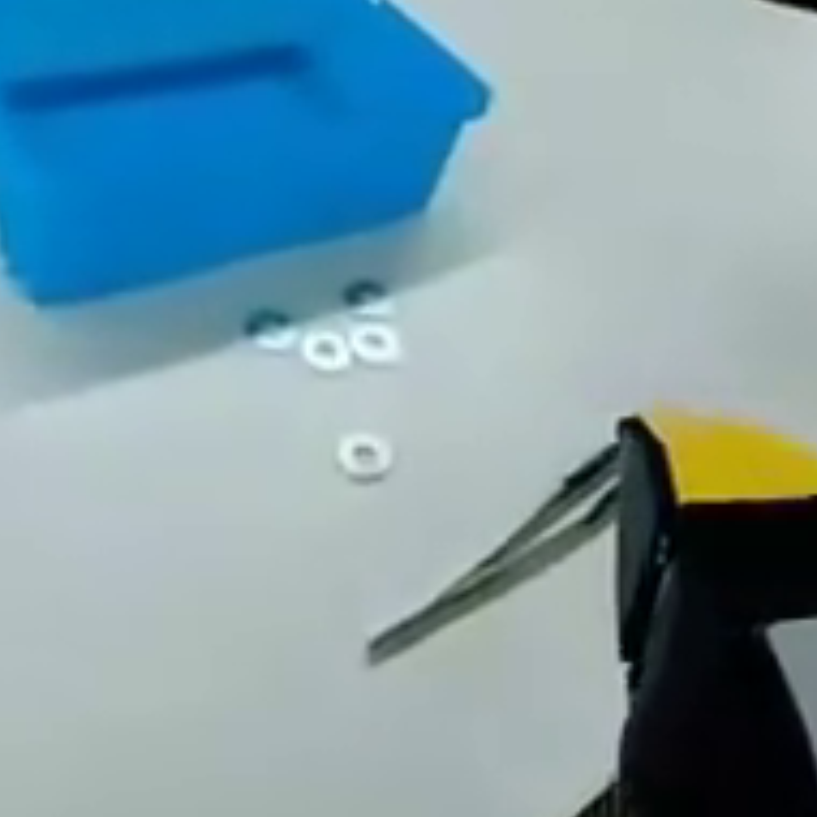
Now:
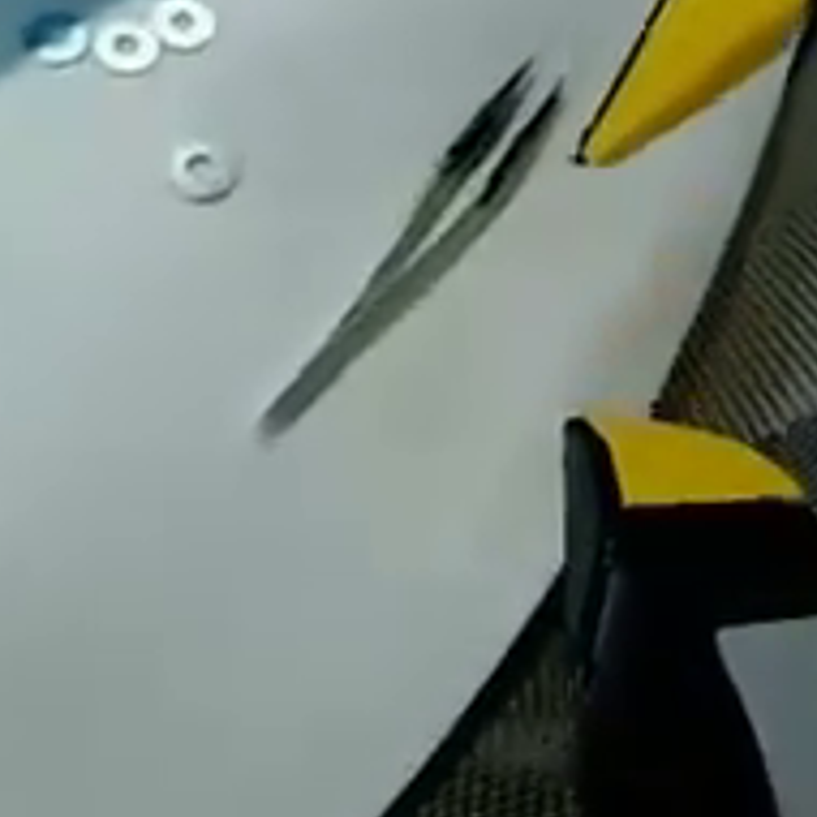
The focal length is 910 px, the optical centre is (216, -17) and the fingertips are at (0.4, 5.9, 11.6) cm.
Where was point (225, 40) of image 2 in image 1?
[406, 364]
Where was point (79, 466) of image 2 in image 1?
[209, 652]
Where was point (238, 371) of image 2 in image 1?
[354, 612]
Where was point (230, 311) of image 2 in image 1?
[357, 567]
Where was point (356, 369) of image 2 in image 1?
[456, 628]
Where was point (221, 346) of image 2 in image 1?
[343, 592]
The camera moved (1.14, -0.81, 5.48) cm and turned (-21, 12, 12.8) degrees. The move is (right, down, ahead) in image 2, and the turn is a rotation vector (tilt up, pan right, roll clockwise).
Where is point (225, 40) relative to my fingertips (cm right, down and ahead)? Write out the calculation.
In image 1: (406, 364)
Lens distortion: too large to triangulate
Estimated depth ~ 23.1 cm
Right of the camera = (x - centre x) * depth / focal length = (225 - 216) * 23.1 / 910 = 0.2 cm
Down from the camera = (y - centre y) * depth / focal length = (40 - (-17)) * 23.1 / 910 = 1.4 cm
Offset = (right, down, depth) - fingertips = (0.2, 1.4, 23.1) - (0.4, 5.9, 11.6) = (-0.2, -4.5, 11.5) cm
Between the fingers? no
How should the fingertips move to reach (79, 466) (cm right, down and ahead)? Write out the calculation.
In image 1: (209, 652)
Lens distortion: too large to triangulate
Estimated depth ~ 15.3 cm
Right of the camera ~ -2.6 cm
Down from the camera ~ 9.1 cm
Offset = (right, down, depth) - fingertips = (-2.6, 9.1, 15.3) - (0.4, 5.9, 11.6) = (-3.0, 3.2, 3.7) cm
Between the fingers? no
